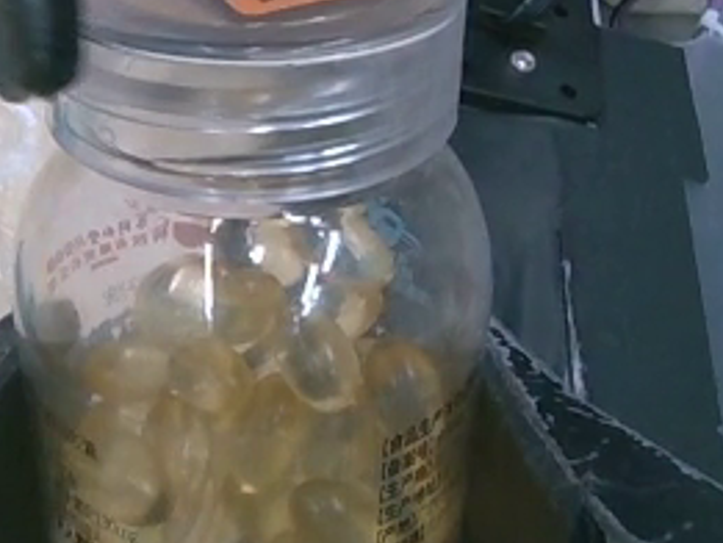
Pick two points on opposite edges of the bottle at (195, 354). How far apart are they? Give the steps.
Real size ≈ 4.5 cm
Endpoints: (29, 354), (477, 354)
Size in pixels = 477 - 29 = 448 px
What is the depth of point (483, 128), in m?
0.380
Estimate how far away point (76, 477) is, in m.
0.108
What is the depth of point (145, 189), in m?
0.092
